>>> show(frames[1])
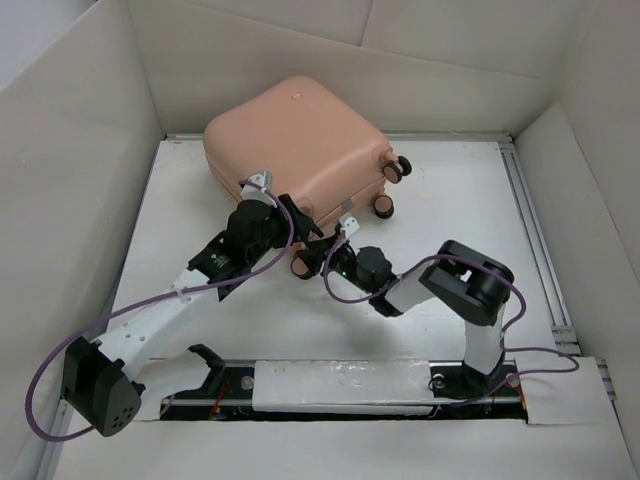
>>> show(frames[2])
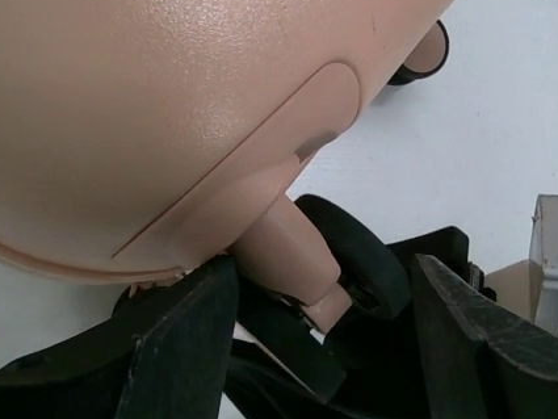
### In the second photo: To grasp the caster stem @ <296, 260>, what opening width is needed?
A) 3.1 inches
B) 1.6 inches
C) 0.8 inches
C)

